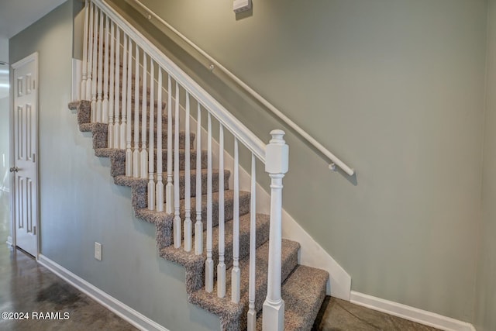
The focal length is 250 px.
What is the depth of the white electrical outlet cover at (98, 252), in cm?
196.8
